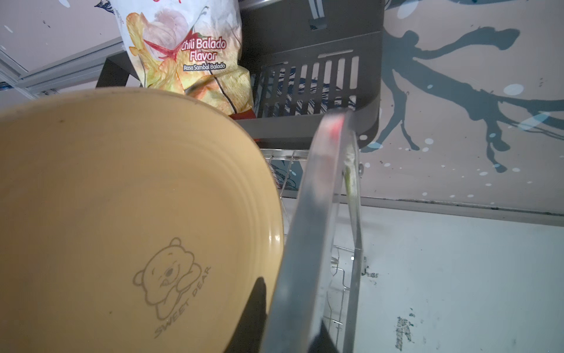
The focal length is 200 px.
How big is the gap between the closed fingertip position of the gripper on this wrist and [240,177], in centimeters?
7.7

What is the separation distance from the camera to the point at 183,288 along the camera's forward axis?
0.405 feet

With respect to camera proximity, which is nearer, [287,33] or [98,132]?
[98,132]

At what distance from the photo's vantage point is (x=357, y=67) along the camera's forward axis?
0.679 ft

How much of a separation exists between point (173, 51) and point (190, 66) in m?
0.034

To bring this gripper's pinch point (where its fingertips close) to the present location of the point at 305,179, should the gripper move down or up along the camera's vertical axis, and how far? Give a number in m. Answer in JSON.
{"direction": "up", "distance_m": 0.049}

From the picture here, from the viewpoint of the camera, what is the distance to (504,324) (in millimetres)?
310

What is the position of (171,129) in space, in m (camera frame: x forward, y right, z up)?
(0.096, -0.053, 0.020)

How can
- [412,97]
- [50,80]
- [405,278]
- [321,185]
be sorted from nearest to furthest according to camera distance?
[321,185], [412,97], [405,278], [50,80]

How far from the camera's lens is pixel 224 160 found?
0.132m

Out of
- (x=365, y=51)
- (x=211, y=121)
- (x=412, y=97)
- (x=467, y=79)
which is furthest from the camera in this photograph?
(x=412, y=97)

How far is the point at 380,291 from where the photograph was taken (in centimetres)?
38.1

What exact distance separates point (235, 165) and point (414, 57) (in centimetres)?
27.2

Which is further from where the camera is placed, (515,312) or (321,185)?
(515,312)

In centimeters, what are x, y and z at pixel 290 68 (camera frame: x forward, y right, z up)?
(23.9, 1.1, 11.9)

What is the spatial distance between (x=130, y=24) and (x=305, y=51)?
0.187 m

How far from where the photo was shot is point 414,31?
0.236 m

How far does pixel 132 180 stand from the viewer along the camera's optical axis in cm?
9.3

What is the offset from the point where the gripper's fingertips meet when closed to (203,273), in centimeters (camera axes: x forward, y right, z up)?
(4.1, -5.2, -1.3)

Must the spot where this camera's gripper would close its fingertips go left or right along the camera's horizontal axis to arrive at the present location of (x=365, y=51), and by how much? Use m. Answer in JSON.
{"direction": "right", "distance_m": 0.089}

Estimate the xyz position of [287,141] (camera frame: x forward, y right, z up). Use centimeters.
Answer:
(18.7, 0.6, 2.8)

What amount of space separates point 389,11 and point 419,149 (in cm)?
23.4

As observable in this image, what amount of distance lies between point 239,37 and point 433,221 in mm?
478

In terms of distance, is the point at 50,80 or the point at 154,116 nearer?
the point at 154,116

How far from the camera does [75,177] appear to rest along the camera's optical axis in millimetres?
73

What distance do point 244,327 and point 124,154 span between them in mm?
80

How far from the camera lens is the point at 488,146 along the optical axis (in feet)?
1.051
